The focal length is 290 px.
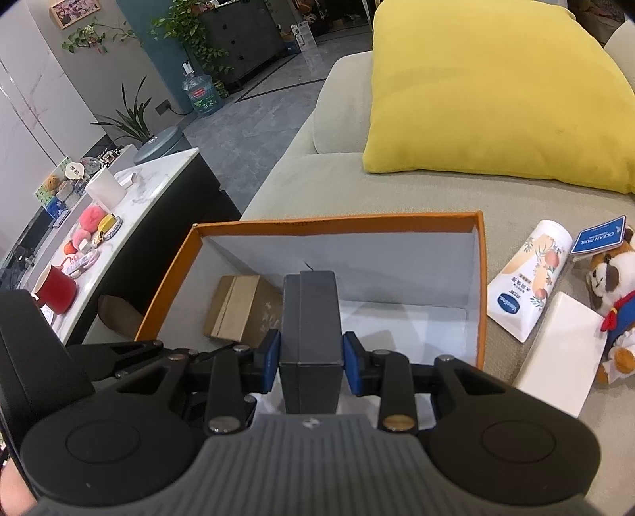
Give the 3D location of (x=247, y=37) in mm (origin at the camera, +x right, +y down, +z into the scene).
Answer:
(-704, -2477, 2443)

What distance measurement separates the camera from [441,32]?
28.3 centimetres

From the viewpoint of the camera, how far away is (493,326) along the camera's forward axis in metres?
0.209

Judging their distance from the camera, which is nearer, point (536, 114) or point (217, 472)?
point (217, 472)

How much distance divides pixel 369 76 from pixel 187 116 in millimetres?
2563

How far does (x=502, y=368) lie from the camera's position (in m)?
0.188

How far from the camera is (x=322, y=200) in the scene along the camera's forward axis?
0.397 m

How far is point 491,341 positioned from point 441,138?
23.4 cm

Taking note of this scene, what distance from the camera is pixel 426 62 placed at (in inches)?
11.62

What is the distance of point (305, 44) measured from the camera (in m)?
2.947

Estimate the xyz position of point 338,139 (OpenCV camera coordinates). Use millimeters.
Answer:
(46, -227, 494)

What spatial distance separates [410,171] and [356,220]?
0.788 ft

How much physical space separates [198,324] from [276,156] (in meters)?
1.259

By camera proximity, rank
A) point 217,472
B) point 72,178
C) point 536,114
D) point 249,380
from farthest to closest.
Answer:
point 72,178 > point 536,114 > point 249,380 > point 217,472

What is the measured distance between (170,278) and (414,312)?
20.2 centimetres

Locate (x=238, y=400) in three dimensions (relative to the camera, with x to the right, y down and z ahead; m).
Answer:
(-0.018, 0.033, 0.066)

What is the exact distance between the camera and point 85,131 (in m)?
1.603

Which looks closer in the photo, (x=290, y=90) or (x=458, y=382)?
(x=458, y=382)

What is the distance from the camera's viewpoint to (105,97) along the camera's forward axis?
1.651 metres

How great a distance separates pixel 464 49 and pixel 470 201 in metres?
0.209

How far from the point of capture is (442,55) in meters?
0.284

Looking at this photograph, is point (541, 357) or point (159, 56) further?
point (159, 56)

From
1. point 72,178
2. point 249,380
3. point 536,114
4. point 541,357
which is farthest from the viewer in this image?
point 72,178
